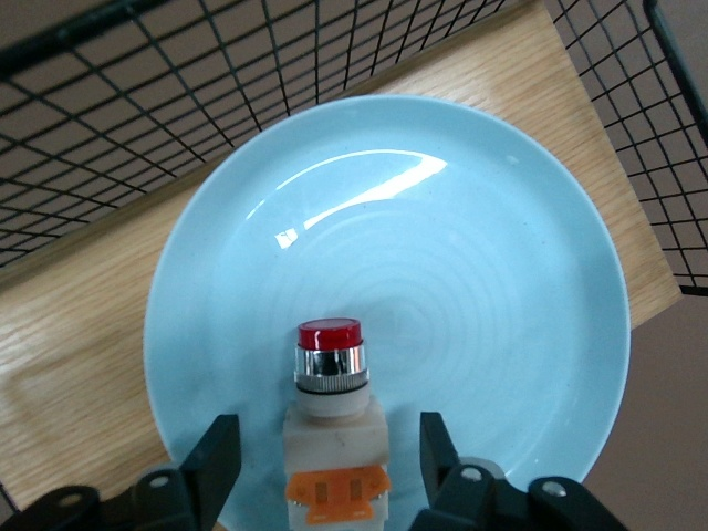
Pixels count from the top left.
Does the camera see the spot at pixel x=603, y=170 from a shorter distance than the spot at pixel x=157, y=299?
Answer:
No
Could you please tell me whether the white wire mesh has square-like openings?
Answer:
Yes, but the mesh is black.
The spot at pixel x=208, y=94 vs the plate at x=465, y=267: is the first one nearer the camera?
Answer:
No
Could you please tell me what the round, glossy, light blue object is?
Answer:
It is a plate.
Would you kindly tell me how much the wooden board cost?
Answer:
I'm sorry, but I can't tell the board's price from a photo.
